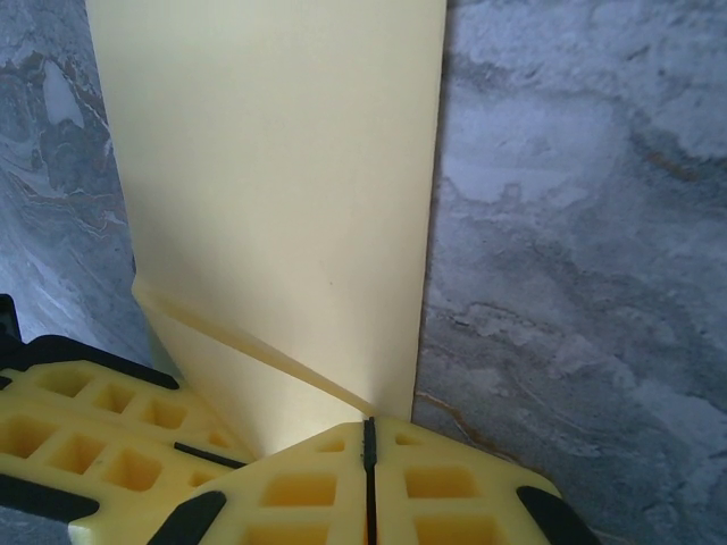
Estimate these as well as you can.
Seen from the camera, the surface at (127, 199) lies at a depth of 5 inches.
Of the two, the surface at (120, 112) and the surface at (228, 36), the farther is the surface at (120, 112).
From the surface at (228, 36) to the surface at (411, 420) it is 3 inches.
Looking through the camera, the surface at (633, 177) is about 2 inches away.
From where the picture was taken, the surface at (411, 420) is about 3 inches away.
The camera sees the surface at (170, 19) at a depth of 4 inches.
